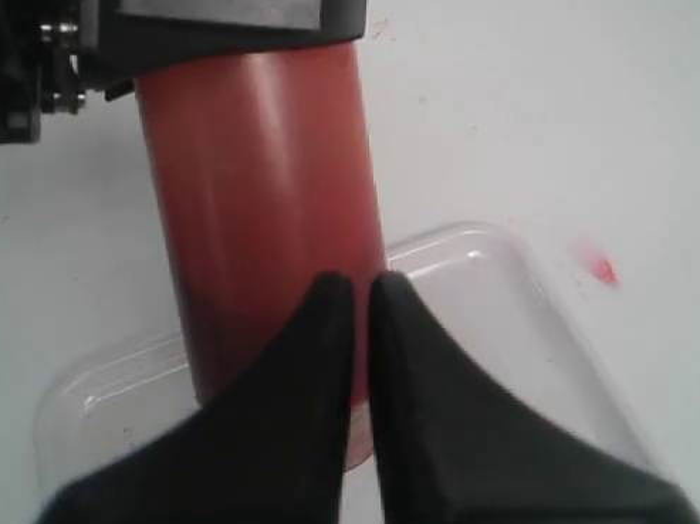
Question: After going 11 cm forward, am I still short of the bottle located at column 259, row 165?
(1) Yes
(2) No
Answer: (2)

Question: After going 40 cm forward, am I still short of the tray located at column 521, row 321?
(1) Yes
(2) No
Answer: (2)

Question: Give the two-axis move, ignoring depth, that centers the gripper on the bottle located at column 259, row 165.
(1) 2.3 cm right, 1.4 cm up
(2) 2.3 cm left, 1.4 cm up
Answer: (2)

